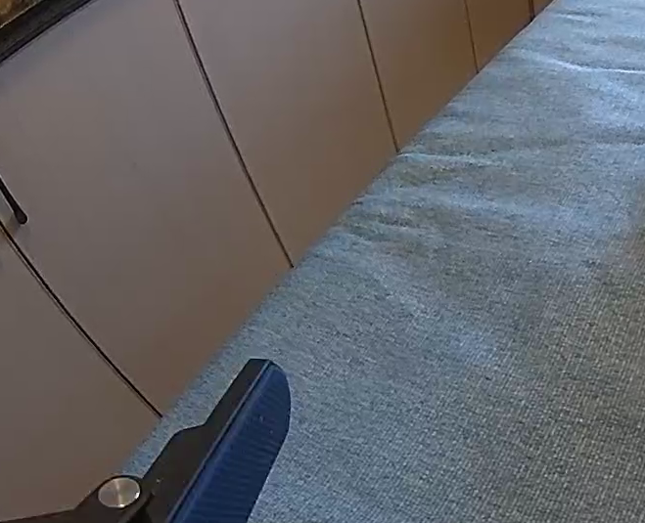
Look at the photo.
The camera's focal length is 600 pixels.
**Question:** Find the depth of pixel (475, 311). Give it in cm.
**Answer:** Pixel (475, 311) sits about 20.6cm away.

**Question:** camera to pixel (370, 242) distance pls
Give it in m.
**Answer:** Somewhere near 0.245m.

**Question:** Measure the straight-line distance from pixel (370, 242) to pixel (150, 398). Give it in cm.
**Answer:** approx 84.4cm

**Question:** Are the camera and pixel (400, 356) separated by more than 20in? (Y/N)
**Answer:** N

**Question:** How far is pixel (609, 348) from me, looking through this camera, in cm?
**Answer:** Close to 17.6cm.

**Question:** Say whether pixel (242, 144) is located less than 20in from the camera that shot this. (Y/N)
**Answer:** N

